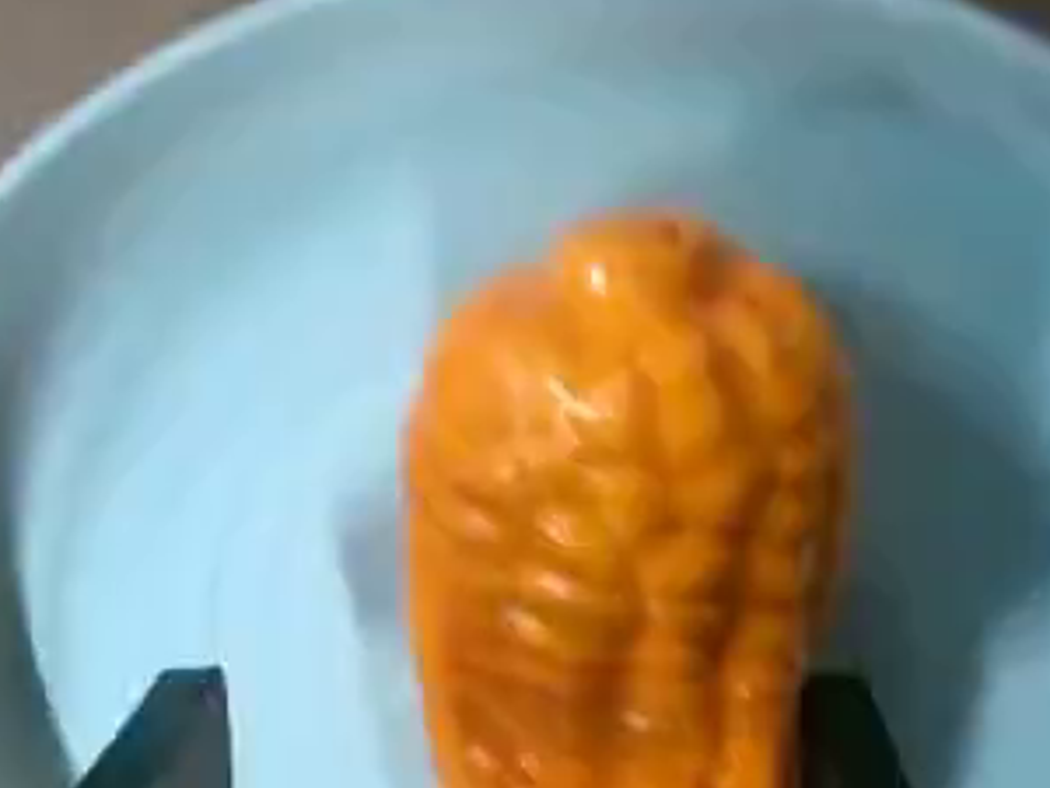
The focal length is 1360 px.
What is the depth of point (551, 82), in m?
0.147
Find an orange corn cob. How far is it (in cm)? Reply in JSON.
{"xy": [621, 551], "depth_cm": 11.5}
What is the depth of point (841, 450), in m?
0.123
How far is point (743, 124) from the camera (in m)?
0.148
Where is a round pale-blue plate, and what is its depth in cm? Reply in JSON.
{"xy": [141, 450], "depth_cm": 16.5}
